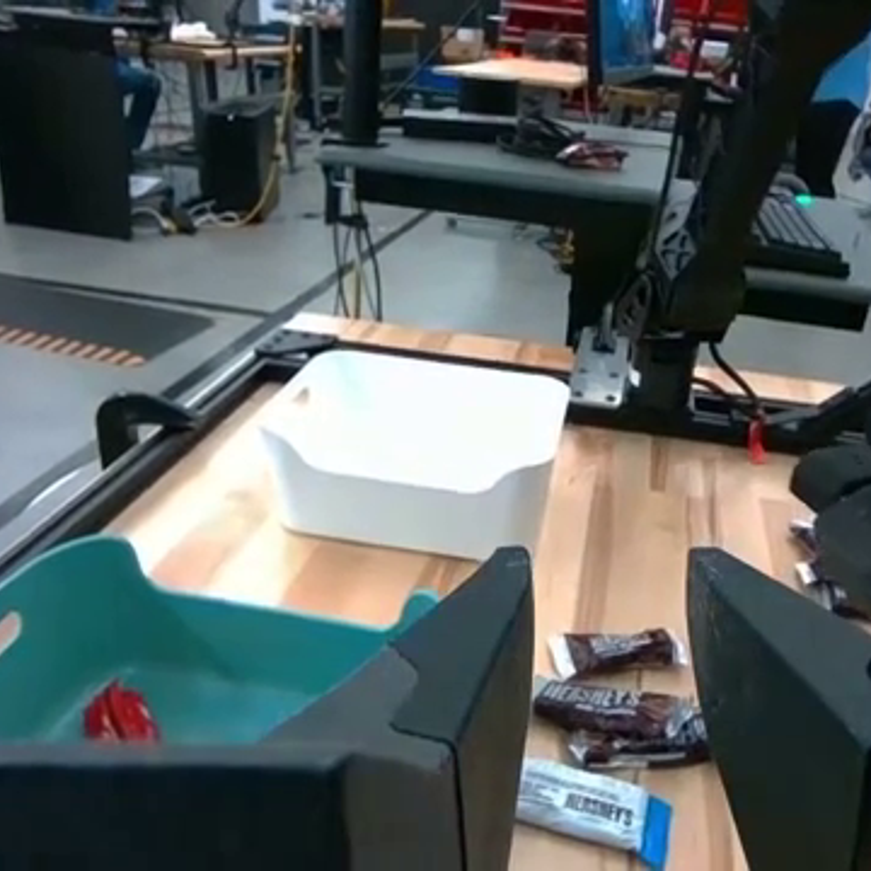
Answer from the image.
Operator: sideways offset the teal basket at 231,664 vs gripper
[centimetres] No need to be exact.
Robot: Left by 17 cm
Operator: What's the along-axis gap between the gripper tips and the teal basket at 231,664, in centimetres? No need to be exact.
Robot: 24 cm
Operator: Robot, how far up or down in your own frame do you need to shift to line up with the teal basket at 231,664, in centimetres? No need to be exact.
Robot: Down by 19 cm
